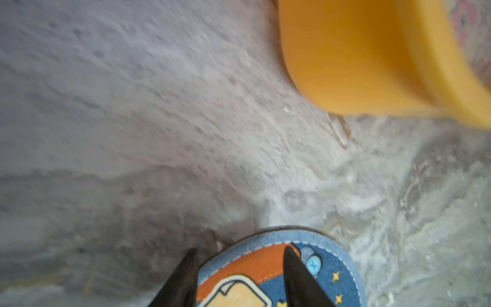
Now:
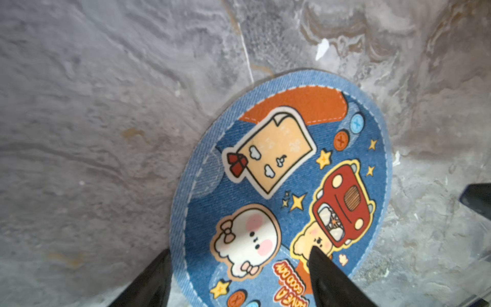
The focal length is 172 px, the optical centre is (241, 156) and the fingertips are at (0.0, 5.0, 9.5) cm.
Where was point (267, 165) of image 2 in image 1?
out of view
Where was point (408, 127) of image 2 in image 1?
[396, 270]
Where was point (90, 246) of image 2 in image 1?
out of view
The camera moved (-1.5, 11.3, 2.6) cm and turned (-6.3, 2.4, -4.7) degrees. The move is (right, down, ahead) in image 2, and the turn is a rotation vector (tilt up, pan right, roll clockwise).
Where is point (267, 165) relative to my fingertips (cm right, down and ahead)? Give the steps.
Same point in image 1: out of view, so can't triangulate
Depth by eye ≈ 10.3 cm
Right of the camera = (x − centre x) × depth / focal length = (267 − 241) × 10.3 / 172 = 1.6 cm
Down from the camera = (y − centre y) × depth / focal length = (165 − 156) × 10.3 / 172 = 0.5 cm
Offset = (right, down, depth) − fingertips = (1.6, 0.5, 10.3) − (0.0, 5.0, 9.5) = (1.6, -4.5, 0.8) cm
Between the fingers? no
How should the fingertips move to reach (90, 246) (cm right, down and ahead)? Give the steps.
Same point in image 1: out of view, so can't triangulate
Depth by eye ≈ 8.1 cm
Right of the camera ≈ -7.1 cm
Down from the camera ≈ 3.9 cm
Offset = (right, down, depth) − fingertips = (-7.1, 3.9, 8.1) − (0.0, 5.0, 9.5) = (-7.1, -1.1, -1.4) cm
Between the fingers? no
